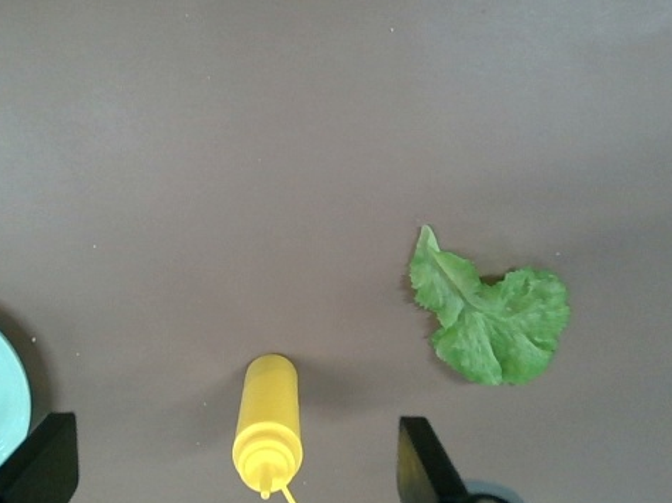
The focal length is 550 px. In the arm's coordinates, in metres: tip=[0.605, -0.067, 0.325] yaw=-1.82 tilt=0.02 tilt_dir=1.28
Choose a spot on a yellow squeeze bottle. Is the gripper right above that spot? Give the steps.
Yellow squeeze bottle: pixel (267, 442)
Going straight down, the gripper lands at: (269, 253)
Gap right in the image ~ 0.001 m
Gap up in the image ~ -0.104 m
Image right, in the arm's axes = (cos(yaw), sin(yaw)) = (cos(-1.82), sin(-1.82)) = (-0.247, -0.969)
Image up, in the arm's axes = (-sin(yaw), cos(yaw)) = (0.969, -0.247)
Move = gap right * image right + gap up * image up = 0.001 * (-0.247, -0.969) + (-0.104) * (0.969, -0.247) = (-0.101, 0.025) m
Goal = tip + move = (0.605, -0.067) + (-0.101, 0.025) = (0.504, -0.042) m
Distance to move = sqrt((-0.101)**2 + 0.025**2) = 0.104 m
Lined up (within 0.02 m)? 0.104 >= 0.02, so no
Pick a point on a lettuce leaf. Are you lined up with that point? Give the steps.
Lettuce leaf: pixel (499, 332)
Going straight down, the gripper lands at: (269, 253)
Gap right in the image ~ 0.205 m
Gap up in the image ~ -0.074 m
Image right, in the arm's axes = (cos(yaw), sin(yaw)) = (cos(-1.82), sin(-1.82)) = (-0.247, -0.969)
Image up, in the arm's axes = (-sin(yaw), cos(yaw)) = (0.969, -0.247)
Move = gap right * image right + gap up * image up = 0.205 * (-0.247, -0.969) + (-0.074) * (0.969, -0.247) = (-0.122, -0.180) m
Goal = tip + move = (0.605, -0.067) + (-0.122, -0.180) = (0.483, -0.247) m
Distance to move = sqrt((-0.122)**2 + (-0.180)**2) = 0.217 m
Lined up (within 0.02 m)? 0.217 >= 0.02, so no
